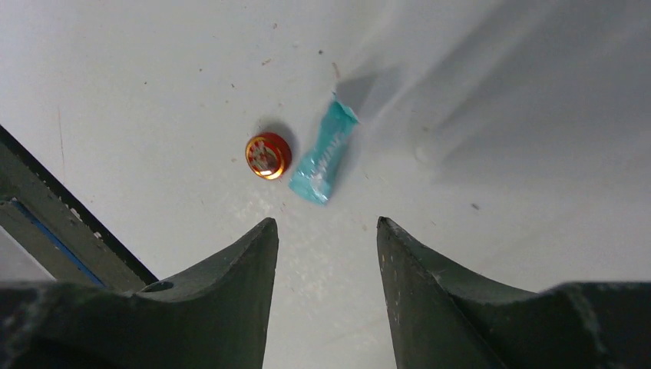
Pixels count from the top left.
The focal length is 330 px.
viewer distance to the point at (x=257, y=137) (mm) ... 177
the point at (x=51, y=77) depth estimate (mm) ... 229
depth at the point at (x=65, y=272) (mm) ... 337
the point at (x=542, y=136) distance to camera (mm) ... 133
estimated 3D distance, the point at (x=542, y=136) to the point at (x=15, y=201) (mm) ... 428
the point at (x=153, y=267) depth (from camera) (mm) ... 281
